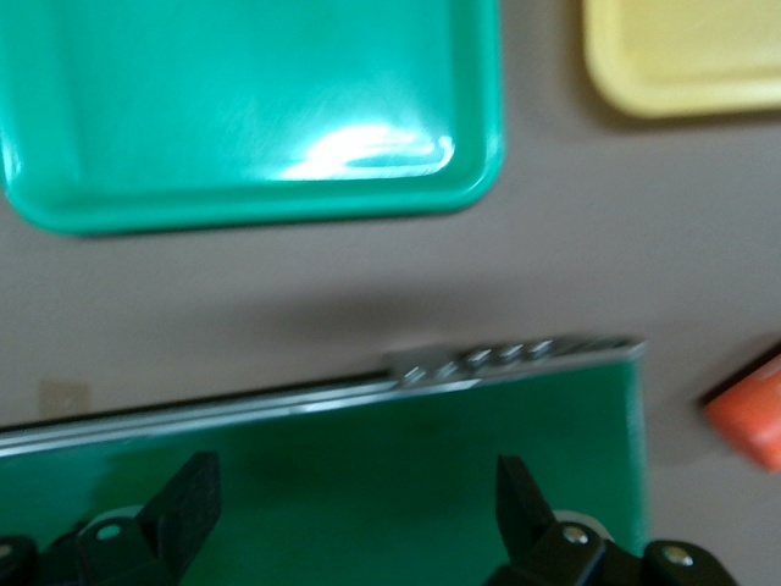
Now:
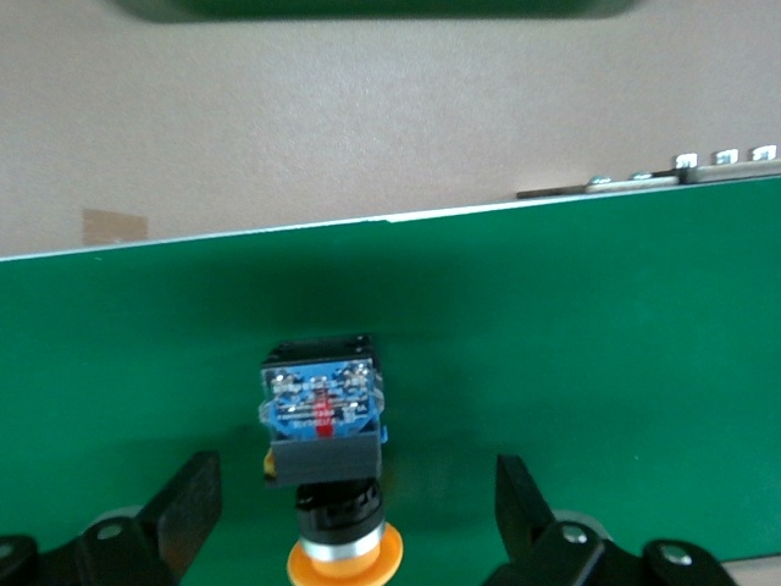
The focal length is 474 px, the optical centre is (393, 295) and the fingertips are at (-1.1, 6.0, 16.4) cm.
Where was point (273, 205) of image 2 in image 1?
[195, 372]
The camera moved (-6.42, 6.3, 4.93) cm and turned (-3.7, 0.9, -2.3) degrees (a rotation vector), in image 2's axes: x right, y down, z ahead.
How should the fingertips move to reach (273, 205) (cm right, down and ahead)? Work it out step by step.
In image 1: (195, 372)
Lens distortion: small
Corrected for the turn = (195, 372) rotated by (3.7, -0.9, 2.3) degrees = (185, 333)
Shift in y = 333 - 205 = 128 px
Pixels from centre = 333 - 295 = 38 px
Depth = (focal length · move down - pixels from centre · move ahead) / shift = (474 · 6.3 - 38 · 4.93) / 128 = (2986.2 - 187.34) / 128 = 2798.86 / 128 = 21.9 cm
Right of the camera = (x - centre x) · depth / focal length = (273 - 393) · 21.9 / 474 = -5.5 cm
Down from the camera = (y - centre y) · depth / focal length = (205 - 295) · 21.9 / 474 = -4.2 cm
From the fingertips = (right, down, depth) - fingertips = (-5.5, -4.2, 21.9) - (-1.1, 6.0, 16.4) = (-4.4, -10.2, 5.5) cm
Between the fingers? no
